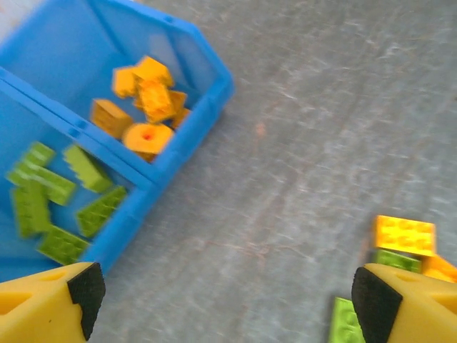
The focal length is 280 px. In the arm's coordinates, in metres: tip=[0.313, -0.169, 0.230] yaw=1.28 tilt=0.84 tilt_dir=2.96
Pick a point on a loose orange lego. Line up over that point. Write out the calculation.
Loose orange lego: at (405, 234)
Going straight down, the gripper lands at: (257, 281)
Error right in the picture ≈ 0.146 m
Error up in the picture ≈ 0.041 m
Picture right, in the arm's axes = (cos(yaw), sin(yaw)) = (cos(1.28), sin(1.28)) = (0.287, 0.958)
Picture up, in the arm's axes = (-sin(yaw), cos(yaw)) = (-0.958, 0.287)
Move = error right × picture right + error up × picture up = 0.146 × (0.287, 0.958) + 0.041 × (-0.958, 0.287) = (0.003, 0.152) m
Target = tip + move = (0.313, -0.169) + (0.003, 0.152) = (0.316, -0.017) m
Length of the move = √(0.003² + 0.152²) = 0.152 m
Lined up before the move (within 0.02 m)? 0.152 ≥ 0.02, so no
